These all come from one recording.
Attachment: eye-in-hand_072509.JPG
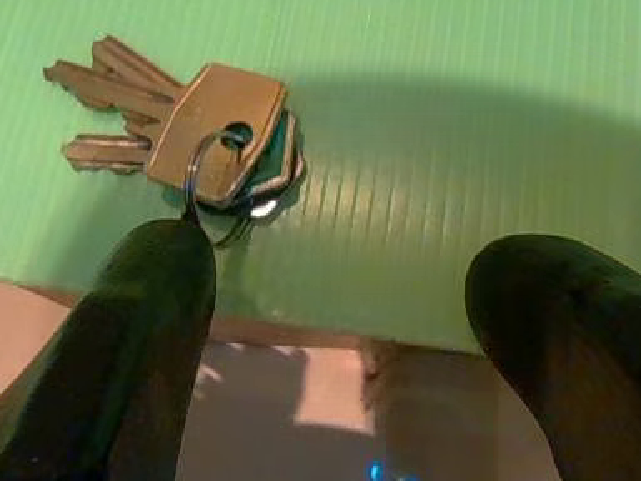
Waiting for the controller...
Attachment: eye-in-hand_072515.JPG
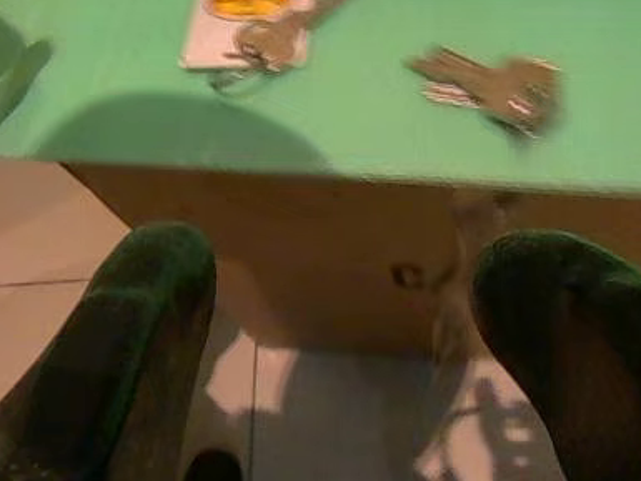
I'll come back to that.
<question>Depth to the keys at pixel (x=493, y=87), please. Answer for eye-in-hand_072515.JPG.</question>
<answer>21.1 centimeters</answer>
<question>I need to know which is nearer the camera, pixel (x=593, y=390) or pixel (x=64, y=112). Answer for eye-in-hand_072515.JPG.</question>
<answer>pixel (x=593, y=390)</answer>
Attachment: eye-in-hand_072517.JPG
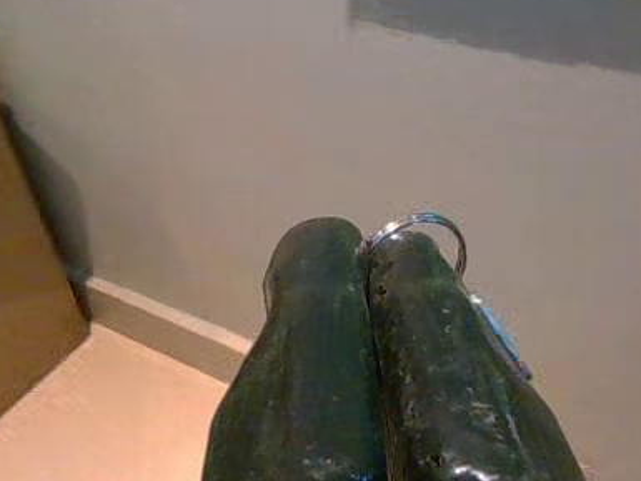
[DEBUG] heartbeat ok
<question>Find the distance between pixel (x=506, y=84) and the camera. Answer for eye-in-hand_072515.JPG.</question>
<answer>21.1 centimeters</answer>
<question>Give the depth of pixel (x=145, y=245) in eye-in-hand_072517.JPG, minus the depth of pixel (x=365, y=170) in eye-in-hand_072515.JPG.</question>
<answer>65.6 centimeters</answer>
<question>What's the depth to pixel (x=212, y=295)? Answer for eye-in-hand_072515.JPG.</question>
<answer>10.0 centimeters</answer>
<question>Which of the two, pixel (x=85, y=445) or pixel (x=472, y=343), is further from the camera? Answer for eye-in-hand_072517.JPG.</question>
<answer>pixel (x=85, y=445)</answer>
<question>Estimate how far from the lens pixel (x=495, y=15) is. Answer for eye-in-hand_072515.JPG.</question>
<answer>22.4 centimeters</answer>
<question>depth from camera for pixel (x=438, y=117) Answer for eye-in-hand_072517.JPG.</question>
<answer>51.3 centimeters</answer>
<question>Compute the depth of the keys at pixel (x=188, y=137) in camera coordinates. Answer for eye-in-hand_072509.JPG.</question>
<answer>11.4 centimeters</answer>
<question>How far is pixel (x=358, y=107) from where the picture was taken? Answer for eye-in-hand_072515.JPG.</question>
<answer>22.1 centimeters</answer>
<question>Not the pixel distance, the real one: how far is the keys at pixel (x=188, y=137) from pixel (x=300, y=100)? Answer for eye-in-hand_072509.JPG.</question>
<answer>2.4 centimeters</answer>
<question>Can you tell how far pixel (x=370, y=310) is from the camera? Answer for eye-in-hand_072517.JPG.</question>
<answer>8.0 centimeters</answer>
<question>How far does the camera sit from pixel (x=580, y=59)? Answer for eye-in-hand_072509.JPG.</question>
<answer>12.2 centimeters</answer>
